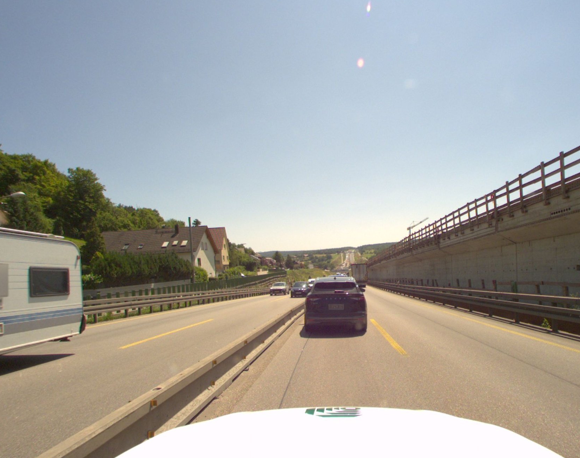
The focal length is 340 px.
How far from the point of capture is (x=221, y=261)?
7808cm

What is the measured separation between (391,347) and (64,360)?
6.76 m

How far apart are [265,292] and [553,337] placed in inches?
1549

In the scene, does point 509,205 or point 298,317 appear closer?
point 298,317

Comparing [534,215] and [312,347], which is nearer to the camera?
[312,347]

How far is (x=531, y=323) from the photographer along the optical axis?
10338mm

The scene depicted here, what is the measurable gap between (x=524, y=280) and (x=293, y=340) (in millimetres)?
14293

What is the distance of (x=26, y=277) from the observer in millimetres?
6862

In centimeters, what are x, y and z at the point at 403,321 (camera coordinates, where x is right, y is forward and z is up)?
(408, 1138, -322)

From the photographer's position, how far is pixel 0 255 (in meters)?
6.38

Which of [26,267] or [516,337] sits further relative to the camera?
[516,337]

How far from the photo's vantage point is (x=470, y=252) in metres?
22.9

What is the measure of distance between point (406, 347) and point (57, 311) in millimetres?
7266

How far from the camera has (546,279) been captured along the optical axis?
14257mm

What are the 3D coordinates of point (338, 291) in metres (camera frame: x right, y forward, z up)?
(1.32, 8.85, -1.65)

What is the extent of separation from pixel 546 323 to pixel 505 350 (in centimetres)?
491

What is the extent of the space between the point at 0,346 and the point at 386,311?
13.2 metres

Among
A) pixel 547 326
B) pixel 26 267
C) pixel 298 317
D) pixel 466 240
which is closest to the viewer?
pixel 26 267

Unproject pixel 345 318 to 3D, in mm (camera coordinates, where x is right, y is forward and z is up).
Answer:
(1502, 8569, -2318)

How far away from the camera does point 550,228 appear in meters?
13.3

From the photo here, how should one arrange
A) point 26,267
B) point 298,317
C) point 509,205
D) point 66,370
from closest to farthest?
point 66,370
point 26,267
point 298,317
point 509,205

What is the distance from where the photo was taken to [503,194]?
16201 mm

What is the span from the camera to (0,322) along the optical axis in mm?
6192
